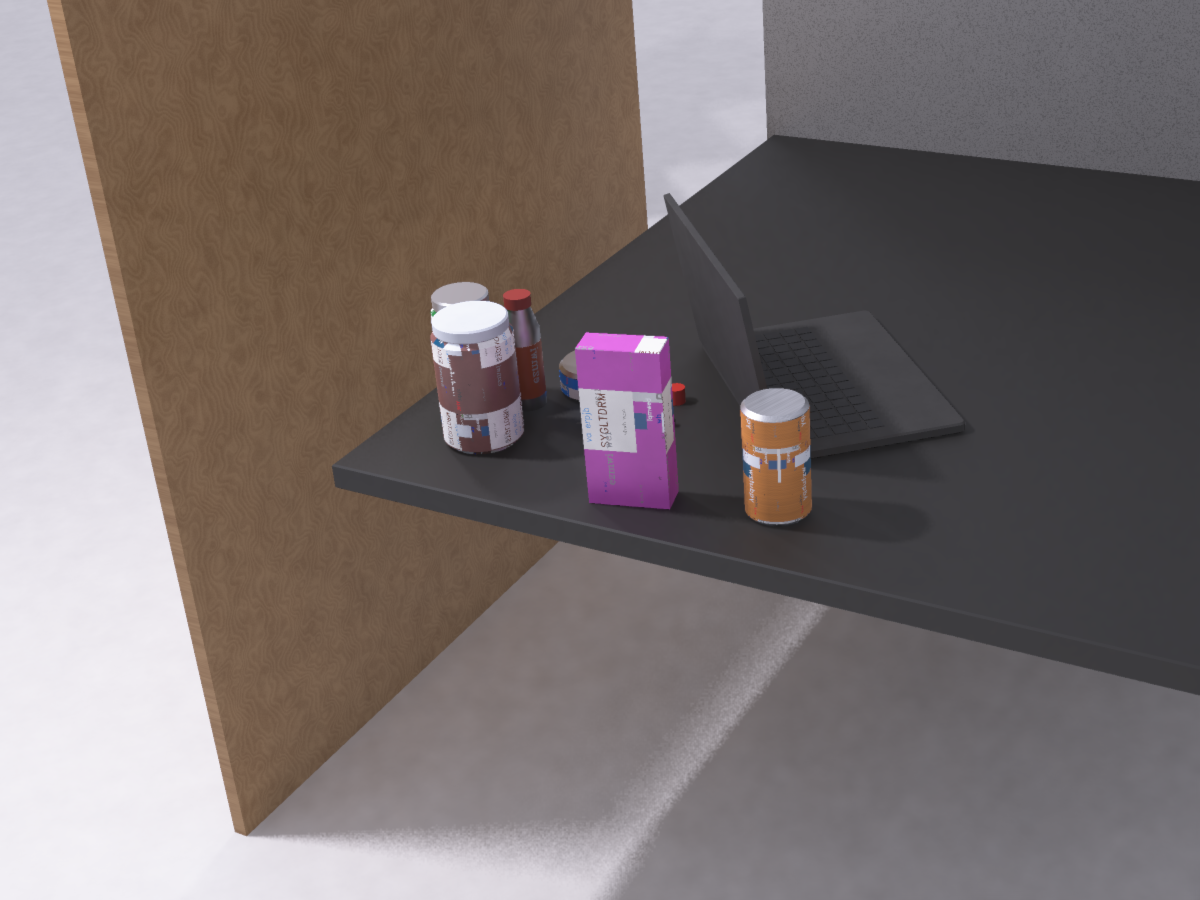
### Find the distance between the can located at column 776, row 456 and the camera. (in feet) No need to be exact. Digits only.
6

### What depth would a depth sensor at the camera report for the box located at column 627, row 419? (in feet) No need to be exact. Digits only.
6

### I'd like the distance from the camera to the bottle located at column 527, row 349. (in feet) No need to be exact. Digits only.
6

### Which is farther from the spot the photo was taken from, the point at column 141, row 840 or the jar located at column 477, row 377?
point at column 141, row 840

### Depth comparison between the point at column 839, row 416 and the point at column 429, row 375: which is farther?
point at column 429, row 375

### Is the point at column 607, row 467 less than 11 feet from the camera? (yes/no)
yes

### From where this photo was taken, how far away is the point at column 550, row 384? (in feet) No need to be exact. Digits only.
7

